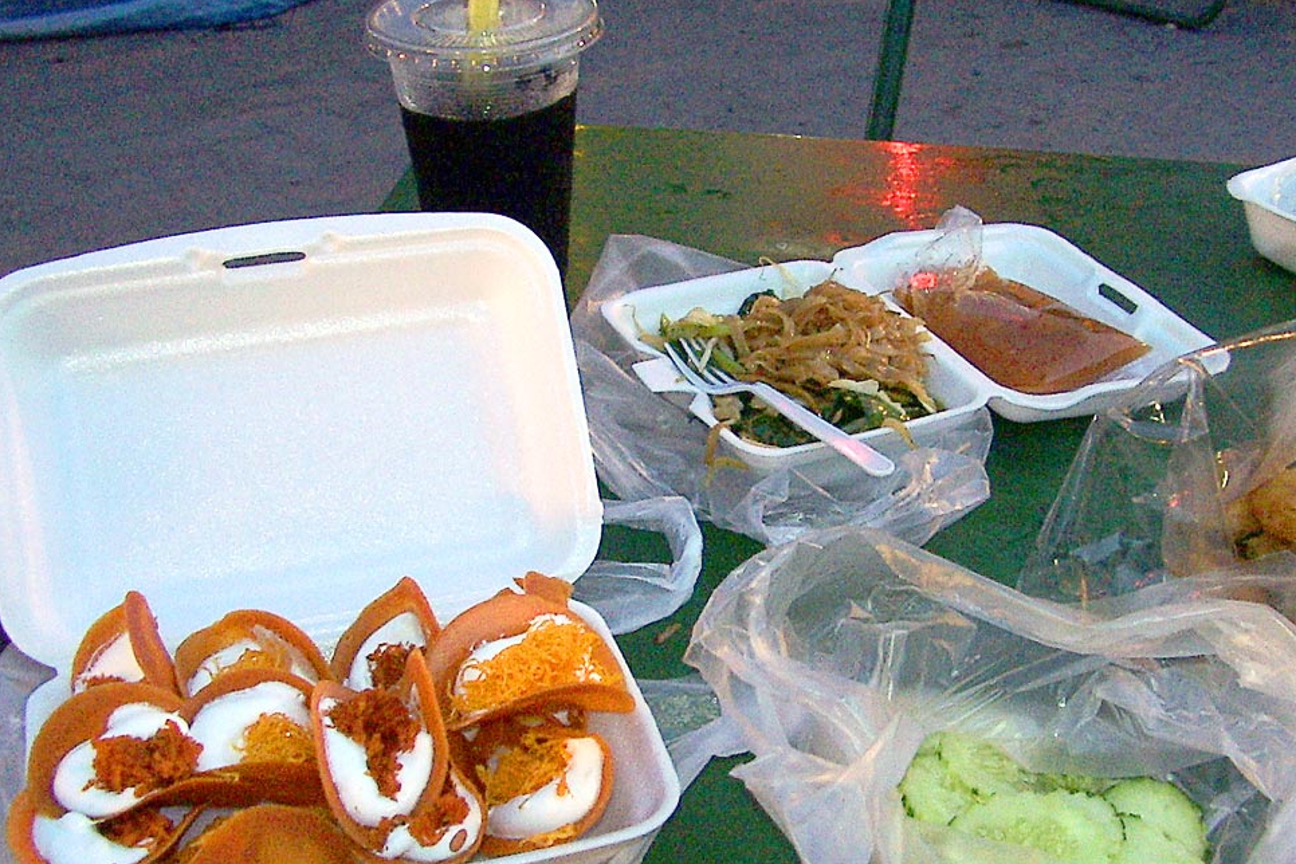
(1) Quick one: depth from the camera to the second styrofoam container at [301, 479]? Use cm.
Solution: The second styrofoam container at [301, 479] sits about 62.6 cm away.
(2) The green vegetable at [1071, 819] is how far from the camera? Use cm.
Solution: It's about 55.4 cm away.
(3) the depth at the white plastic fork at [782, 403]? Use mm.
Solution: The white plastic fork at [782, 403] sits about 700 mm away.
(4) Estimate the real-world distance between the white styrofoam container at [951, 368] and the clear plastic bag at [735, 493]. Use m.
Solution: Estimated: 0.110 m.
